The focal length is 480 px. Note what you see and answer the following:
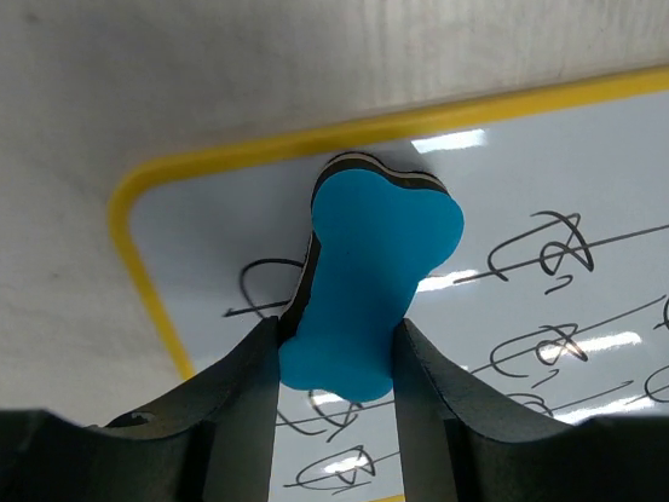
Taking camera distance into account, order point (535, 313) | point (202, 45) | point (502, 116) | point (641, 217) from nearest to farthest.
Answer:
1. point (202, 45)
2. point (502, 116)
3. point (641, 217)
4. point (535, 313)

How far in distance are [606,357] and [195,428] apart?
213mm

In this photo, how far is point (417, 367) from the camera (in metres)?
0.101

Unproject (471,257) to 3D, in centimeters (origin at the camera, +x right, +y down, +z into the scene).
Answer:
(4.9, 0.2, 17.0)

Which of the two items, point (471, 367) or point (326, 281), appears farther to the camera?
point (471, 367)

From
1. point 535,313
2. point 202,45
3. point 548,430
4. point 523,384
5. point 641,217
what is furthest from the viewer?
point 523,384

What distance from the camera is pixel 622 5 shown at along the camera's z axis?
130 millimetres

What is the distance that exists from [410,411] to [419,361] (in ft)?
0.041

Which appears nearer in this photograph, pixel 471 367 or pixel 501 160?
pixel 501 160

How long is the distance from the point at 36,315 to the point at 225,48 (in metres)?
0.107

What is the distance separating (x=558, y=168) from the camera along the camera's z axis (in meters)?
0.155

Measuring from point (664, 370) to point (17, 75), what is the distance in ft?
0.939

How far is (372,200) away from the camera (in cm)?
11.1

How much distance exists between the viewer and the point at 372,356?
134 millimetres

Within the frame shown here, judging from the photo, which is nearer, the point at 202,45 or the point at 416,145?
the point at 202,45

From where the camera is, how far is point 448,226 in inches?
4.54

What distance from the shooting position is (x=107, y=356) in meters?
0.171

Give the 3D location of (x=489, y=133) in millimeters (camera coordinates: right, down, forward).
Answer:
(47, -35, 144)

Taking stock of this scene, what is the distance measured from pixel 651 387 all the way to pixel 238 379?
236 mm

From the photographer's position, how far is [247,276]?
0.160m

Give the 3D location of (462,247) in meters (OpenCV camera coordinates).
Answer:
(0.045, -0.001, 0.167)

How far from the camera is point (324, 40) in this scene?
0.124 metres
